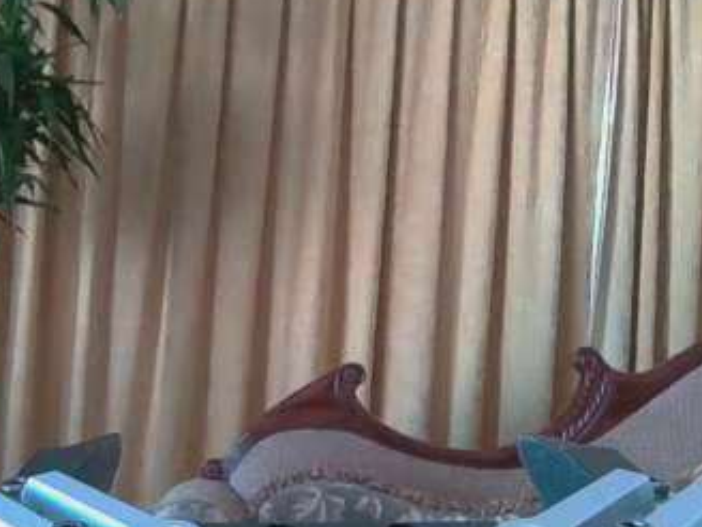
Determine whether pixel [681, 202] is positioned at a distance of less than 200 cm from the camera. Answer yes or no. No.
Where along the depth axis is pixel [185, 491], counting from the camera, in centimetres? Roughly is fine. The depth is 190 cm.
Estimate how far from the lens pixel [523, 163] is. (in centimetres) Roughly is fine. I'd estimate 261 cm.
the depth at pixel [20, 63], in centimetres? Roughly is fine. Approximately 197 cm.
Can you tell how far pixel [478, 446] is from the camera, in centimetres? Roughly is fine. Depth: 259 cm.
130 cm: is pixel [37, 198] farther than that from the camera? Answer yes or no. Yes.
